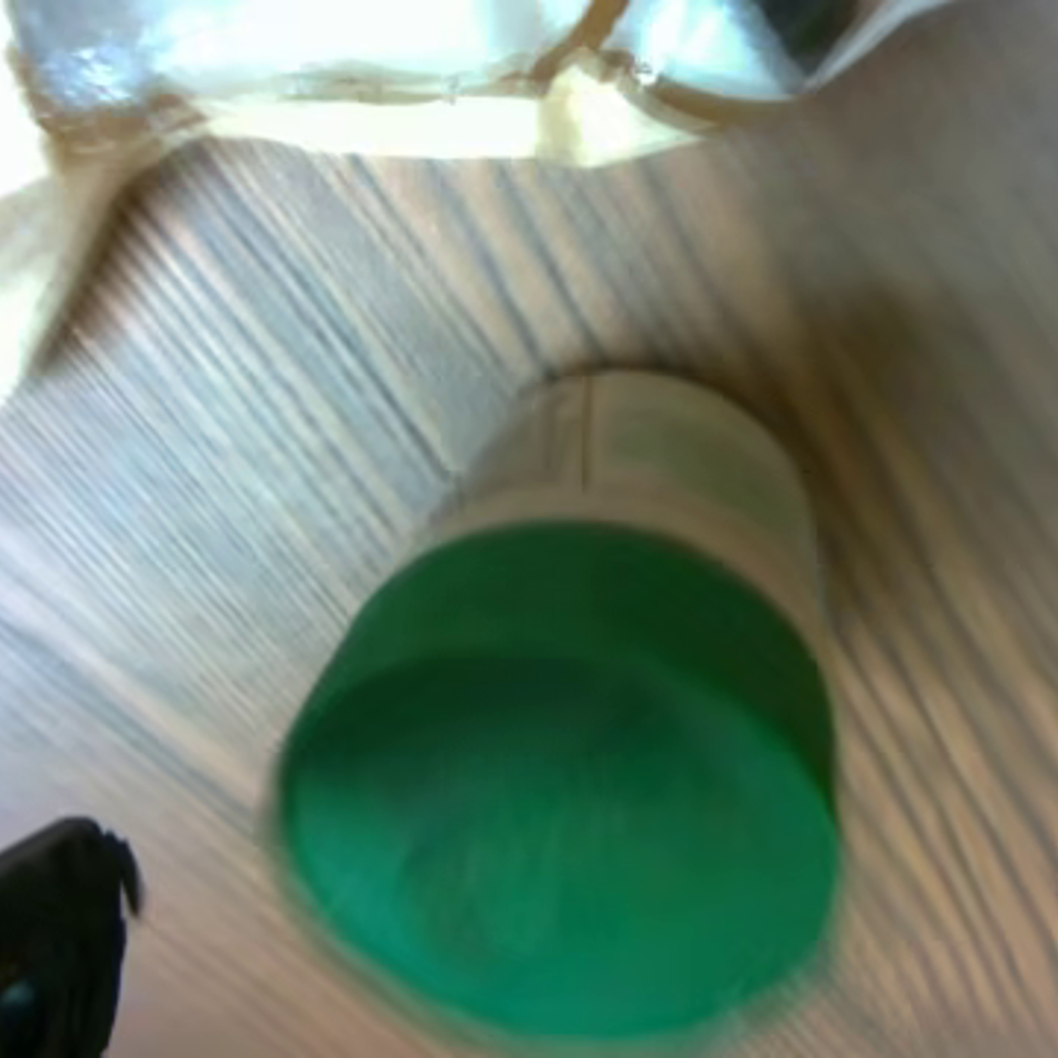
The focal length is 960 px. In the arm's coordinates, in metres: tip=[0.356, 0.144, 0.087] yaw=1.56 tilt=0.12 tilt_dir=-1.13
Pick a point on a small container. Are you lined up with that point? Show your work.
Small container: at (556, 780)
Going straight down, the gripper lands at: (626, 821)
Gap right in the image: about -0.008 m
Gap up in the image: about 0.005 m
Image right, in the arm's axes = (cos(yaw), sin(yaw)) = (cos(1.56), sin(1.56)) = (0.011, 1.000)
Image up, in the arm's axes = (-sin(yaw), cos(yaw)) = (-1.000, 0.011)
Move = gap right * image right + gap up * image up = -0.008 * (0.011, 1.000) + 0.005 * (-1.000, 0.011) = (-0.005, -0.008) m
Target = tip + move = (0.356, 0.144) + (-0.005, -0.008) = (0.351, 0.136) m
Length of the move = sqrt((-0.005)^2 + (-0.008)^2) = 0.009 m
Lined up (within 0.02 m)? 0.009 < 0.02, so yes
